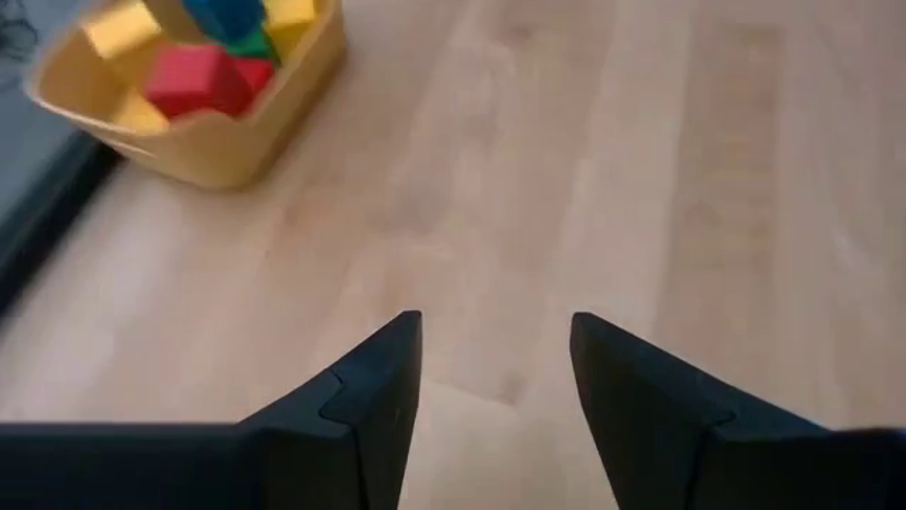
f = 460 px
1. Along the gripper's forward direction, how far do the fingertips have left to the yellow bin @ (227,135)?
Something like 4.7 inches.
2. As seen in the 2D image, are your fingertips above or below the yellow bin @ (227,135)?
In the 2D image, the fingertips are below the yellow bin @ (227,135).
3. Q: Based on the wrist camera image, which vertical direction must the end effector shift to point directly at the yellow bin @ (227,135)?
That's a move up.
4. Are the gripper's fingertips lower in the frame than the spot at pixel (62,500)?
No.
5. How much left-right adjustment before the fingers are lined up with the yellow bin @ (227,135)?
It comes to 4.6 inches left.
